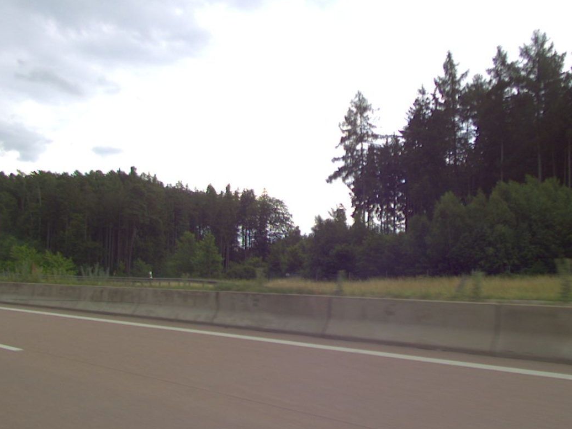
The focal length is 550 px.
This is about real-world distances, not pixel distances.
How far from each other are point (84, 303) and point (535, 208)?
163 feet

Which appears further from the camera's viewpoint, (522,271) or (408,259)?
(408,259)

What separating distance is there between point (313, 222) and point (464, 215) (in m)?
21.7

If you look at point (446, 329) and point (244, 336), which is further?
point (244, 336)

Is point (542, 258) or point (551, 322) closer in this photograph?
point (551, 322)

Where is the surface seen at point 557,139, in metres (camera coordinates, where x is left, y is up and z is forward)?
(-37.84, 10.09, 76.12)

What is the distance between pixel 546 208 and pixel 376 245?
19465mm

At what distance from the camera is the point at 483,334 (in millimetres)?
8777

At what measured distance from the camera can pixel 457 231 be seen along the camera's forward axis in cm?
5830

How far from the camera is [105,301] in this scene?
16962 mm

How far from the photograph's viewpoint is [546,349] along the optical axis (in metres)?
7.97

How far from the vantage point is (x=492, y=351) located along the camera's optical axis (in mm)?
8439

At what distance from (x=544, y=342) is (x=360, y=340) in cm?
332

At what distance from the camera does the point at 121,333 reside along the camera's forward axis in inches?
488

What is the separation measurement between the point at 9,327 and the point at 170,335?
4.82 m

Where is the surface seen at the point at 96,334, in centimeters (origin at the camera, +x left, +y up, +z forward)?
(416, -258, 1215)

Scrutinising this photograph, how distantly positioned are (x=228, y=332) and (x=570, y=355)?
696 cm

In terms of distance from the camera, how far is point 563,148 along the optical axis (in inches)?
3123

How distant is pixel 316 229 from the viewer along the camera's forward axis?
73204mm

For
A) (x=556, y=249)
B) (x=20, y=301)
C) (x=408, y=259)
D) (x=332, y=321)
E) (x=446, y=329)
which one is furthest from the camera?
(x=408, y=259)

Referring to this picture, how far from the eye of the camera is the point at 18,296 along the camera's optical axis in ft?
69.9

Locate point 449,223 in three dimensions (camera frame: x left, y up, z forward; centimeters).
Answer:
(-1759, -102, 5837)

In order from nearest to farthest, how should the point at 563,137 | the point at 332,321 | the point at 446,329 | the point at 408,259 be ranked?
the point at 446,329 < the point at 332,321 < the point at 408,259 < the point at 563,137
